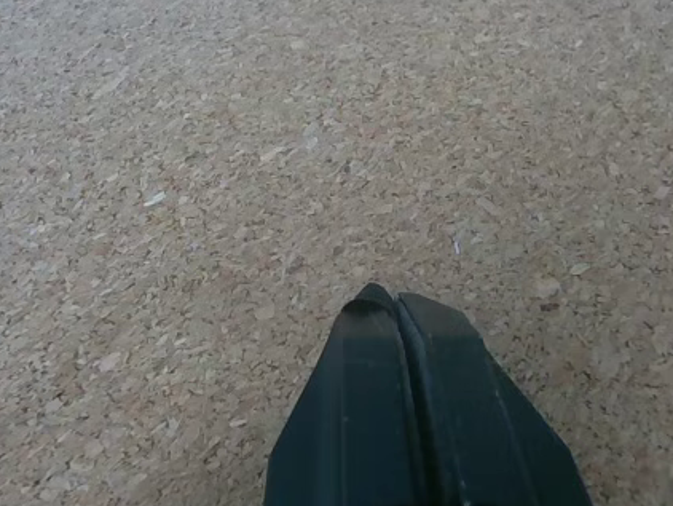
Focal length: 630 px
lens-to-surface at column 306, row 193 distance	0.13 meters
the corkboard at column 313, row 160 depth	0.13 meters
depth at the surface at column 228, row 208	0.13 meters
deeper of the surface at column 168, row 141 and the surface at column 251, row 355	The surface at column 168, row 141
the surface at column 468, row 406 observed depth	0.07 meters
